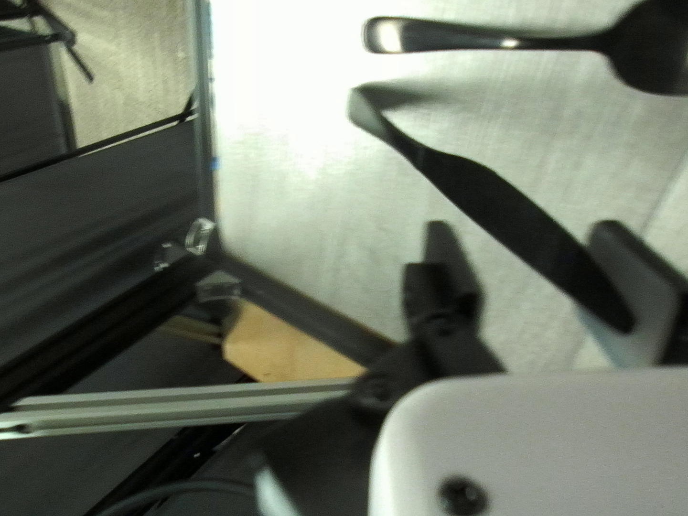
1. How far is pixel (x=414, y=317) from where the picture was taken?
12.6 cm
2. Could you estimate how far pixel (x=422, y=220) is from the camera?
34.4 cm
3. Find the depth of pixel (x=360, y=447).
10.0 cm
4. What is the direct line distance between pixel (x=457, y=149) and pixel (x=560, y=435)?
25.0 cm
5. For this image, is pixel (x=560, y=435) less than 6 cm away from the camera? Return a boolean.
False
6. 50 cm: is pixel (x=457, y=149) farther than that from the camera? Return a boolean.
False
